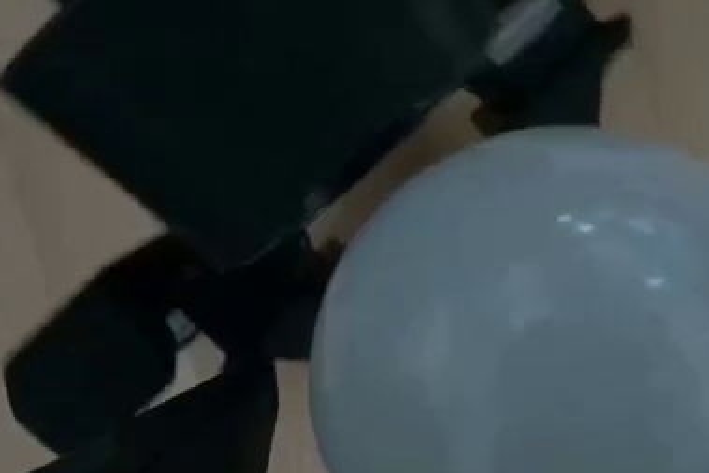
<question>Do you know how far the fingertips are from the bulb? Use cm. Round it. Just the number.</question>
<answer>4</answer>
